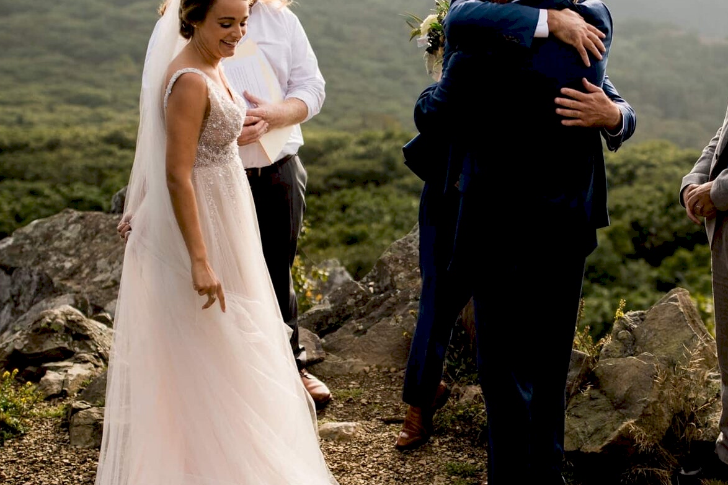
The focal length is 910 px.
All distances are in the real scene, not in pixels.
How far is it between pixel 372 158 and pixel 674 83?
54.7 meters

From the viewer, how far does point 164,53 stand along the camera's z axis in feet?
13.3

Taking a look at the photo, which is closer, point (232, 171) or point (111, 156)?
point (232, 171)

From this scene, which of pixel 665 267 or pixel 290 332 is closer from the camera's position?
pixel 290 332

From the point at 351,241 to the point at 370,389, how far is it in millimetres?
9862

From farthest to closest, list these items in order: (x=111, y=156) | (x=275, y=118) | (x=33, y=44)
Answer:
(x=33, y=44) > (x=111, y=156) > (x=275, y=118)

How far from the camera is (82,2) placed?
253 ft

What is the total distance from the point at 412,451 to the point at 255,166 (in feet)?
6.07

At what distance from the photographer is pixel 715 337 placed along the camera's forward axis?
16.3 feet

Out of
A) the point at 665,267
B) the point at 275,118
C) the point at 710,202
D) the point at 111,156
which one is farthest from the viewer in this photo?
the point at 111,156

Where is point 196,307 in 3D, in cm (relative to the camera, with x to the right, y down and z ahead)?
(-69, 27, 389)

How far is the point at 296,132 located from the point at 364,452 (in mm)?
1991

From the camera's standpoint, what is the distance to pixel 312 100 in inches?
215

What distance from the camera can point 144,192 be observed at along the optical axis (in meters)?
4.06

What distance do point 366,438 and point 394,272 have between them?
8.23 feet

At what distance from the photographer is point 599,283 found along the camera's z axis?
552 inches

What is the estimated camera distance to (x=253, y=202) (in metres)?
4.50

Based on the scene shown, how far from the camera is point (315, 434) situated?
424cm

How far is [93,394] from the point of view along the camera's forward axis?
5549mm

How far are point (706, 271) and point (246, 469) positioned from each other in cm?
1108

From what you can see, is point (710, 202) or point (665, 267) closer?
point (710, 202)

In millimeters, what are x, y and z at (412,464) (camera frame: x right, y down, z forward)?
(274, 1219, 5003)

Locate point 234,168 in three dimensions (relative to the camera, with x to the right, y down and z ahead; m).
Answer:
(-0.57, -0.33, 4.11)
